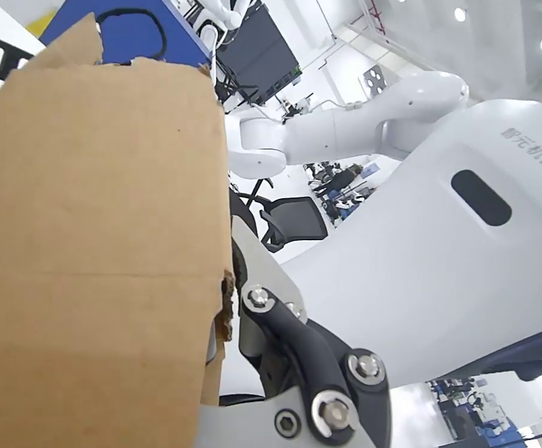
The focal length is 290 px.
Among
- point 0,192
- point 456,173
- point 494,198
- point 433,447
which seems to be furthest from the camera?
point 433,447

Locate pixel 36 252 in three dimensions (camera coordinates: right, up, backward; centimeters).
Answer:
(-5.7, -0.7, -6.1)

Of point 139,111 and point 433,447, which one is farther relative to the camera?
point 433,447

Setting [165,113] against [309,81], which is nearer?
[165,113]

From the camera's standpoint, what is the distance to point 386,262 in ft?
1.108

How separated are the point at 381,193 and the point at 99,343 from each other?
1.255ft

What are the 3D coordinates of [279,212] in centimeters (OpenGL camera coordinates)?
(4.6, 7.0, -174.9)

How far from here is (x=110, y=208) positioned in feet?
0.239

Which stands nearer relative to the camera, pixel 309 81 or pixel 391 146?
pixel 391 146

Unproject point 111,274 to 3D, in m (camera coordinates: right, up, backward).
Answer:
(-0.038, -0.012, -0.063)

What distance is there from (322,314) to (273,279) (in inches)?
10.91

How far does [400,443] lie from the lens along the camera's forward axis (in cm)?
345.5

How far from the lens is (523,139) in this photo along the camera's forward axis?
0.933 ft

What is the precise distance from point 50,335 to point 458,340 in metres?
0.345

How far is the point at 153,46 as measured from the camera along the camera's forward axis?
124.9 centimetres

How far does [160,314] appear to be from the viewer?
0.062 meters

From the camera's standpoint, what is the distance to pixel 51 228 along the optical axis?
6.5 centimetres

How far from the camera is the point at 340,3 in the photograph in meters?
6.316

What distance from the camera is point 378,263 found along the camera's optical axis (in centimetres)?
34.3

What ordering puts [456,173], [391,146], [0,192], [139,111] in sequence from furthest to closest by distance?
[391,146]
[456,173]
[139,111]
[0,192]

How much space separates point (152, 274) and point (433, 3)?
6.509 m

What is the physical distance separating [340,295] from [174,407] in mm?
318

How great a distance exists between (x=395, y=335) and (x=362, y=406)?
28.3 centimetres
